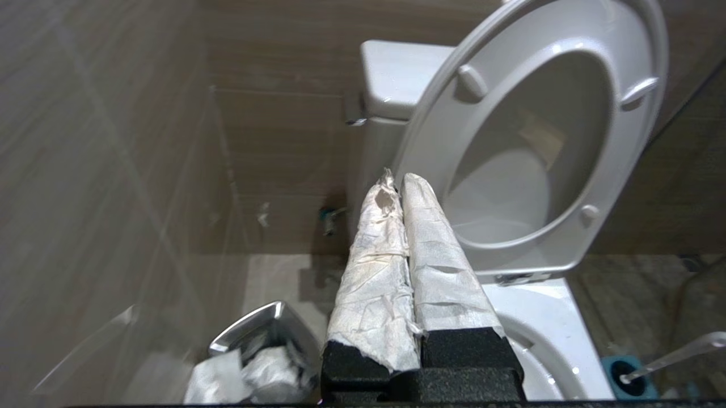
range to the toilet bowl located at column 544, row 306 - 0.678 m.
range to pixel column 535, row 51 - 0.396 m.
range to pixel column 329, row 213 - 1.026 m.
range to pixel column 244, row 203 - 1.022 m.
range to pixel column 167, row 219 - 0.519 m.
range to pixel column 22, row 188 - 0.253 m.
